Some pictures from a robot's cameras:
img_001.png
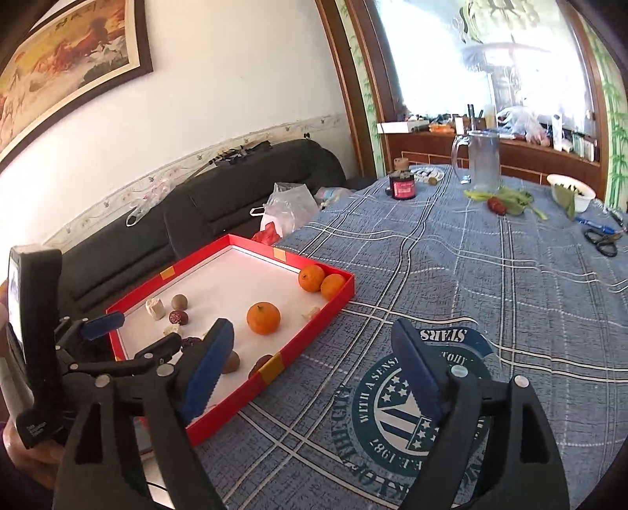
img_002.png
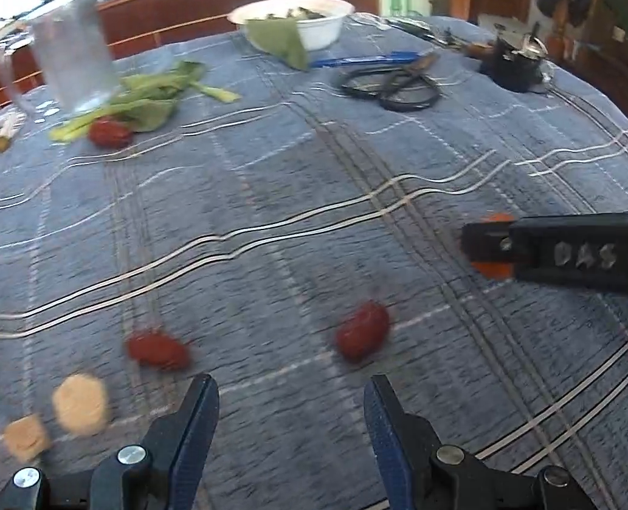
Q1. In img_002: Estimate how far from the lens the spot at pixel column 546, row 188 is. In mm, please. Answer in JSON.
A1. {"answer_mm": 237}

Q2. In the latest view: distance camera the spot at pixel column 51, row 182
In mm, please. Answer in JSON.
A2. {"answer_mm": 268}

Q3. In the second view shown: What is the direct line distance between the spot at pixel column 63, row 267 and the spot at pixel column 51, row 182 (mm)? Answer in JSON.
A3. {"answer_mm": 121}

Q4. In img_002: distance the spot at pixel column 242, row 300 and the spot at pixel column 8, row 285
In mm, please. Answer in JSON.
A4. {"answer_mm": 174}

